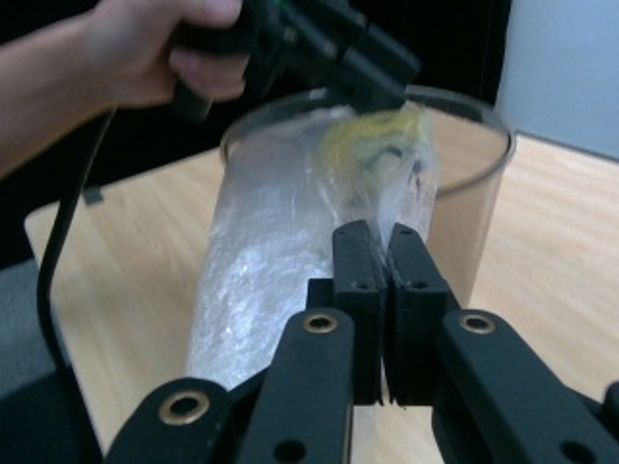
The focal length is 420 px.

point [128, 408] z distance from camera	29 centimetres
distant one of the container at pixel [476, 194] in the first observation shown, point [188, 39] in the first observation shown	point [188, 39] in the first observation shown
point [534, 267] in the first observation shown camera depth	36 centimetres
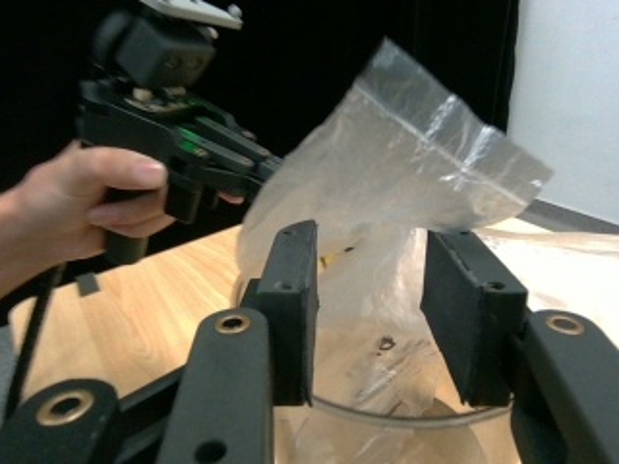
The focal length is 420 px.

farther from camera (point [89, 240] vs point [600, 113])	point [600, 113]
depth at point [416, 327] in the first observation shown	8 centimetres
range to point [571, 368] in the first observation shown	28 centimetres
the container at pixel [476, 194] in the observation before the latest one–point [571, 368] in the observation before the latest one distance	17 centimetres
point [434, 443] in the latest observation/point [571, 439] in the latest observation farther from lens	point [434, 443] in the latest observation
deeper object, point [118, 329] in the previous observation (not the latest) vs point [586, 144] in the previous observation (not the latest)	point [586, 144] in the previous observation (not the latest)
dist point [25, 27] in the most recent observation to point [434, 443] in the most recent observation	107 centimetres
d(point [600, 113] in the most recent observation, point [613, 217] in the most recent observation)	43 centimetres
